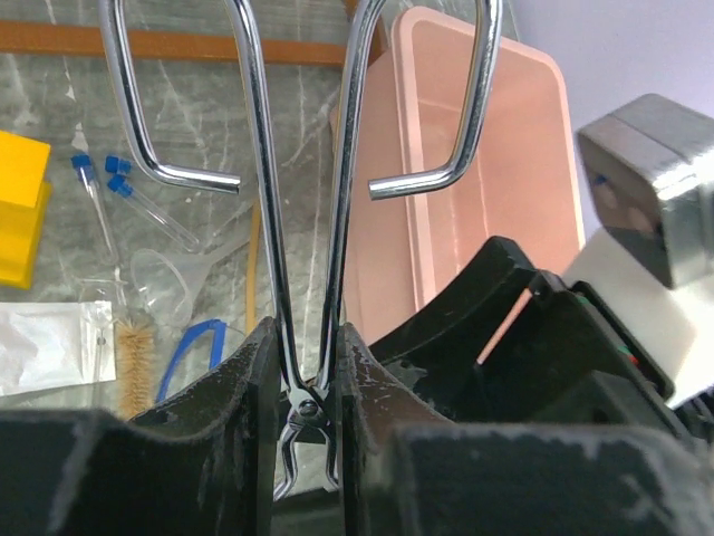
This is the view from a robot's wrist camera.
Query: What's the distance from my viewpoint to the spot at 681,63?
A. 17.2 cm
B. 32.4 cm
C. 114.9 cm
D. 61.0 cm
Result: D.
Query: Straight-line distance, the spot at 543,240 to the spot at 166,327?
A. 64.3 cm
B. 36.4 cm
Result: B.
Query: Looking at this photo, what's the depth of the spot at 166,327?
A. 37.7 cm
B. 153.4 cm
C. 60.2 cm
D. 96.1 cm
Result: A.
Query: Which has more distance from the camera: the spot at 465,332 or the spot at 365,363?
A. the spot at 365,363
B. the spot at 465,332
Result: B.
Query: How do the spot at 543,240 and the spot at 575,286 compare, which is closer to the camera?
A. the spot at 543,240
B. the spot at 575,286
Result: B.
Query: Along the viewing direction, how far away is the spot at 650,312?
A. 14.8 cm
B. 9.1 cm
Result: A.
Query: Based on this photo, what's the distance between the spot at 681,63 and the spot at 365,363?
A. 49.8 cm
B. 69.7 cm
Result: B.
